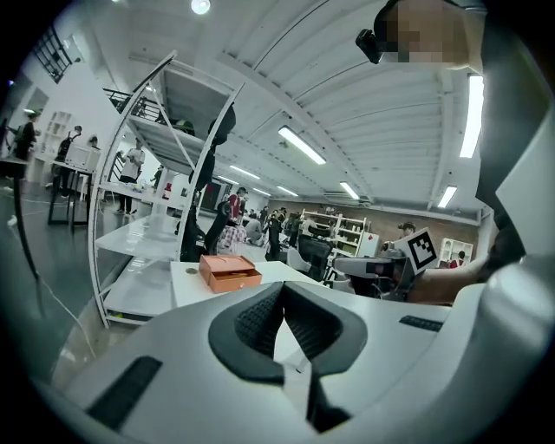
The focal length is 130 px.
Q1. Which of the spot at (264,139) or the spot at (244,171) is the shorter distance from the camera?
A1. spot at (264,139)

Q2. How far from the camera would you say the spot at (325,151) is in meters? Leave out the unit.
A2. 2.69

Q3. Compare the spot at (339,107) with the spot at (245,262): which one is closer to the camera?
A3. spot at (245,262)

Q4. Along the optical axis, what's the offset from the spot at (251,118) to the spot at (356,220) in meters? Leave out the unit.
A4. 2.01

Q5. Measure the straight-line distance from the spot at (244,171) to the spot at (339,107). Give it in meters. Leave out the unit.
A5. 4.04

Q6. The spot at (245,262) to the spot at (251,118), how far in meters? Leave out the unit.
A6. 2.84

